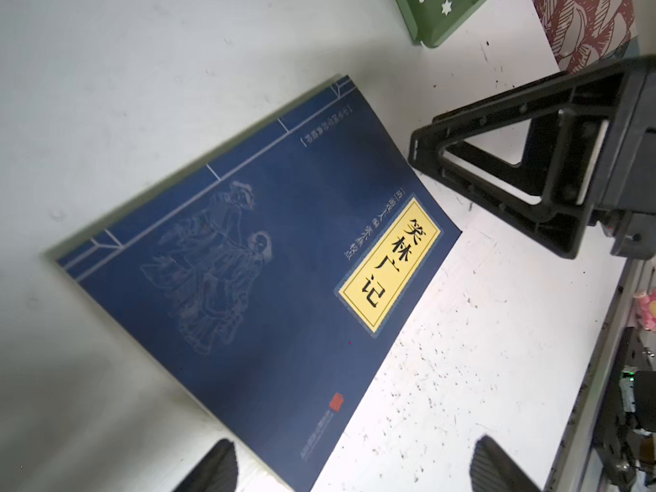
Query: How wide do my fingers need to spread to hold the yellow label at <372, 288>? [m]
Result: Looks like 0.031 metres.
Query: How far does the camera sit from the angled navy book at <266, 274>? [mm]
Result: 155 millimetres.
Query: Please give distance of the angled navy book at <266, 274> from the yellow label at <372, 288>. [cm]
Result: Around 6.4 centimetres, point to point.
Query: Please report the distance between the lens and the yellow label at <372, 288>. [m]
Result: Its depth is about 0.190 metres.
